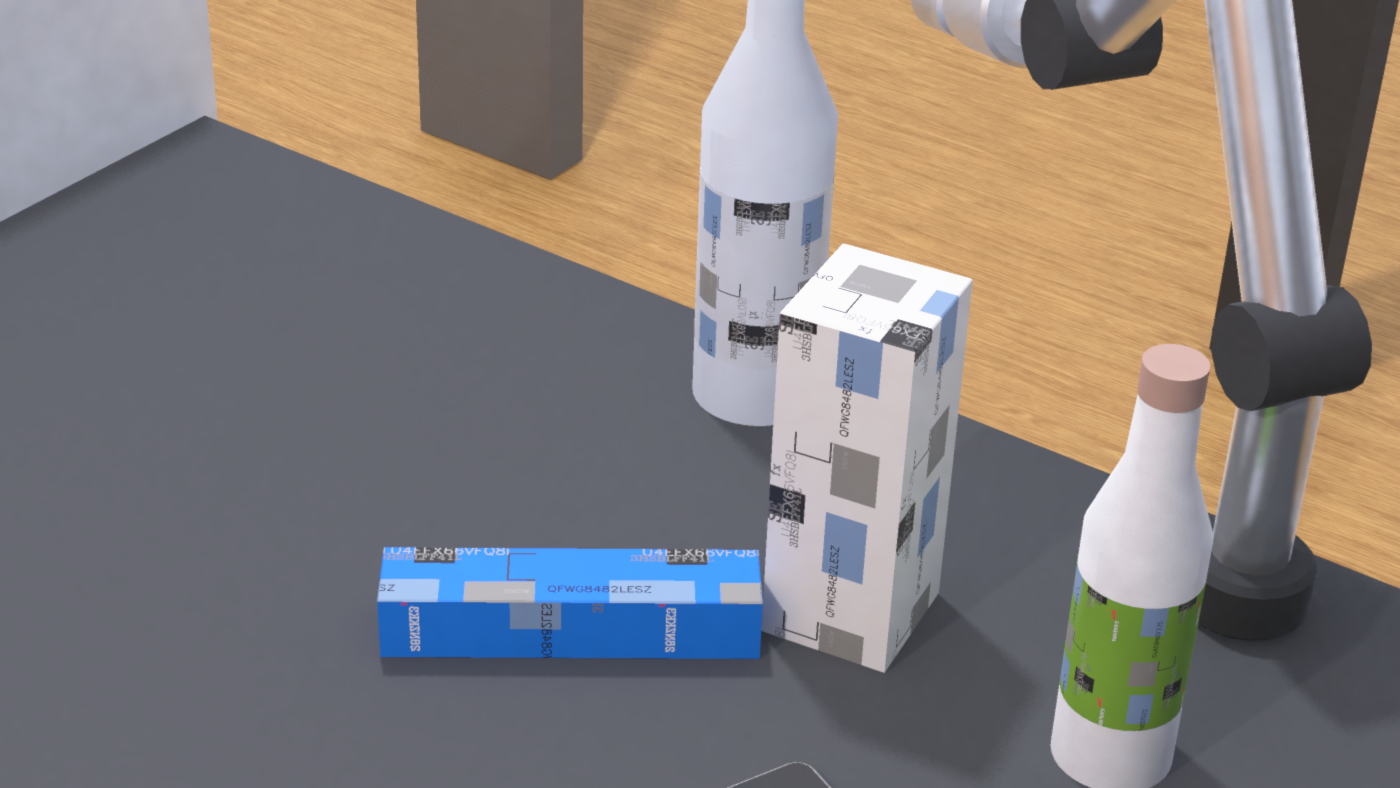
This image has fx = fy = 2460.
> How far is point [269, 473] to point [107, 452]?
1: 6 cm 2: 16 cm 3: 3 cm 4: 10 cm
4: 10 cm
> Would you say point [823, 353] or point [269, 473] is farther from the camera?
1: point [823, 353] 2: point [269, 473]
2: point [269, 473]
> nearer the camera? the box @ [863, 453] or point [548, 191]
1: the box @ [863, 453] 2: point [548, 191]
1: the box @ [863, 453]
